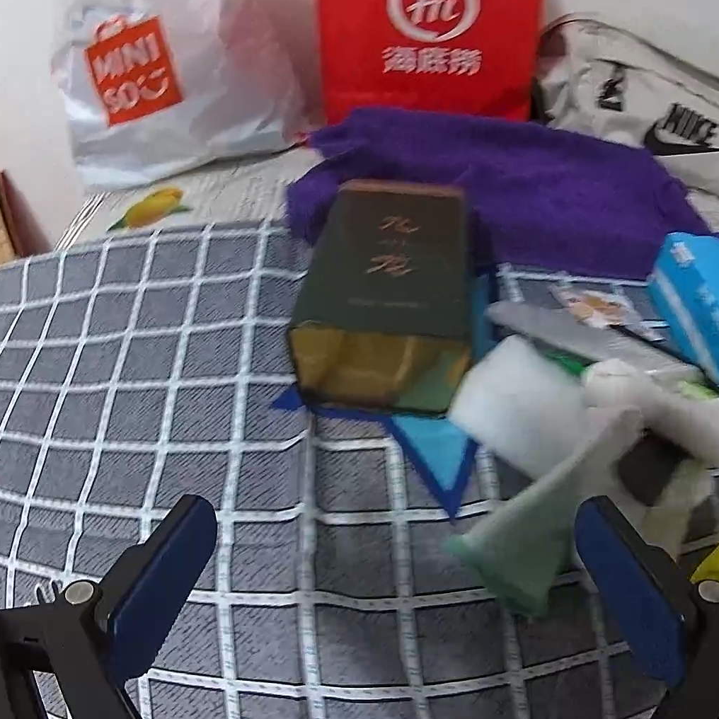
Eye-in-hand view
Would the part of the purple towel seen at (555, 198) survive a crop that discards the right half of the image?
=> no
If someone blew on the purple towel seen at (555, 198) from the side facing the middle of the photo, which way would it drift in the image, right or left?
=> right
